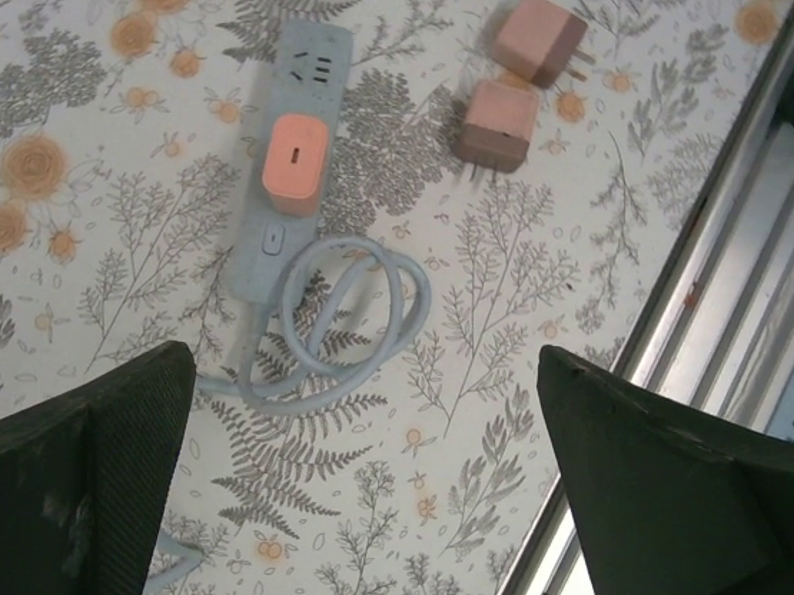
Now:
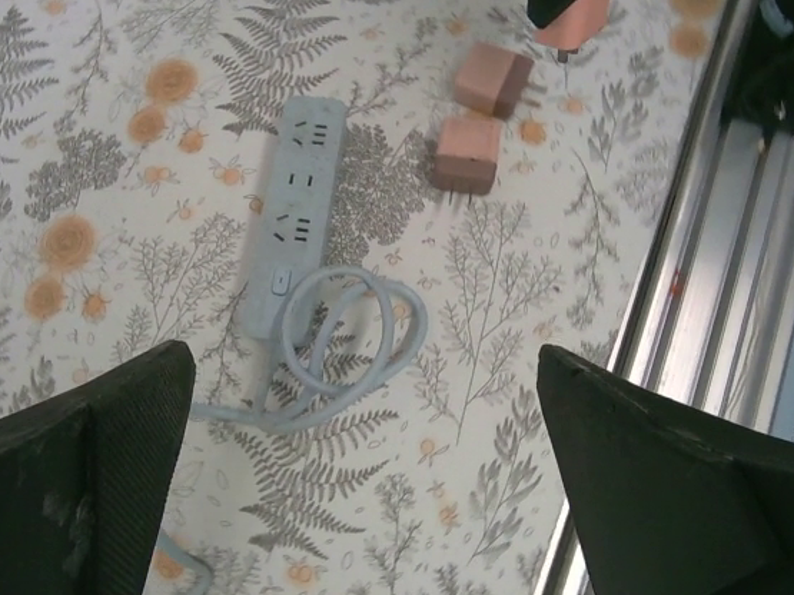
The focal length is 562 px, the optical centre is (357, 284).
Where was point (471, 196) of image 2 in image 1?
[495, 173]
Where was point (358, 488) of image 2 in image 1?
[337, 471]
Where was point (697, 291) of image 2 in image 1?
[712, 305]
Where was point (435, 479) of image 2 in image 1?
[417, 470]
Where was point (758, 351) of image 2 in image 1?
[759, 375]
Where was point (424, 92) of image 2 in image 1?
[458, 41]
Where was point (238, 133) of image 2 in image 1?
[240, 61]
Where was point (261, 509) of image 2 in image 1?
[234, 483]
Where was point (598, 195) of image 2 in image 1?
[629, 189]
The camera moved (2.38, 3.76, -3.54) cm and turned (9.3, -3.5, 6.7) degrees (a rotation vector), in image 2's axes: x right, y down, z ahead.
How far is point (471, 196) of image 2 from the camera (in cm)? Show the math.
Match in image 1: (495, 173)
Lens distortion: small
Without the rotation = (495, 173) rotated by (-9.3, 3.5, -6.7) degrees = (520, 247)
Parallax in y = 247 - 196 = 51 px
Pixels from centre = 247 - 284 = -37 px
Depth = (focal length * move down - pixels from centre * move ahead) / parallax = (562 * 3.76 - (-37) * (-3.54)) / 51 = (2113.12 - 130.98) / 51 = 1982.14 / 51 = 38.9 cm
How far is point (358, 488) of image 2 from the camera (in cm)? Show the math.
Match in image 1: (337, 471)
Lens distortion: small
Without the rotation = (337, 471) rotated by (-9.3, 3.5, -6.7) degrees = (400, 578)
Parallax in y = 578 - 488 = 90 px
Pixels from centre = 578 - 284 = 294 px
Depth = (focal length * move down - pixels from centre * move ahead) / parallax = (562 * 3.76 - 294 * (-3.54)) / 90 = (2113.12 - (-1040.76)) / 90 = 3153.88 / 90 = 35.0 cm
